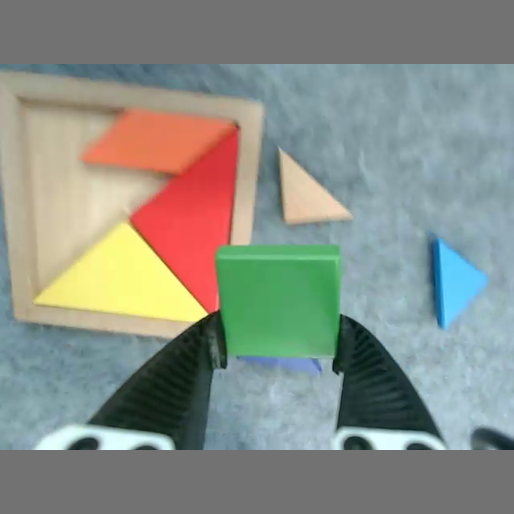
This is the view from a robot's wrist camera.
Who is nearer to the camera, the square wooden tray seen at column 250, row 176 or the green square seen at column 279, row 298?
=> the green square
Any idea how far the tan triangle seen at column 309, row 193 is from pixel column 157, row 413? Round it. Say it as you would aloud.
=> twelve centimetres
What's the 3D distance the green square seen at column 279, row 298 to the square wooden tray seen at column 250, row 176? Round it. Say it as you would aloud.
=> eight centimetres
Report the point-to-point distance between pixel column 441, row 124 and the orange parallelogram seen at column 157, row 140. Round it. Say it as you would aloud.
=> thirteen centimetres
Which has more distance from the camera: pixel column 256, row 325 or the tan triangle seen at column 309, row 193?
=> the tan triangle seen at column 309, row 193
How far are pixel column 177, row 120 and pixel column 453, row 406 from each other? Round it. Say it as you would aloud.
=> twenty-two centimetres
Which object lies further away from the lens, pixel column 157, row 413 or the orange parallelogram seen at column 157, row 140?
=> the orange parallelogram seen at column 157, row 140
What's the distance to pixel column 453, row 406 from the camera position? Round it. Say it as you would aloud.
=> twenty-one centimetres
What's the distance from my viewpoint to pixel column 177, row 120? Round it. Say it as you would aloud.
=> sixteen centimetres
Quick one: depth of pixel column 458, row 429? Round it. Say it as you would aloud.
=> twenty-two centimetres
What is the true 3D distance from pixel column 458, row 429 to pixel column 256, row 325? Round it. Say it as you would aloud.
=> eighteen centimetres
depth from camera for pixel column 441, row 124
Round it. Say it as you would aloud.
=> seventeen centimetres
